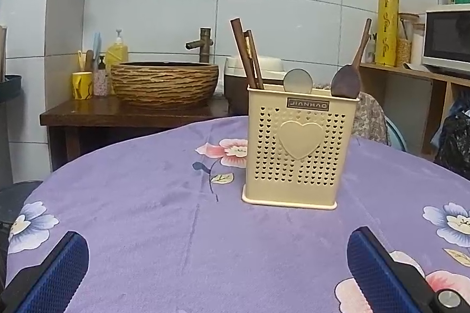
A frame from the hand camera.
Side to side, the width of the cream perforated utensil holder is about 13 centimeters.
Of the microwave and the cream perforated utensil holder, the shallower in depth is the cream perforated utensil holder.
The straight-line distance between the cream perforated utensil holder at pixel (x=300, y=134) and the microwave at pixel (x=467, y=39) is 92 centimeters.
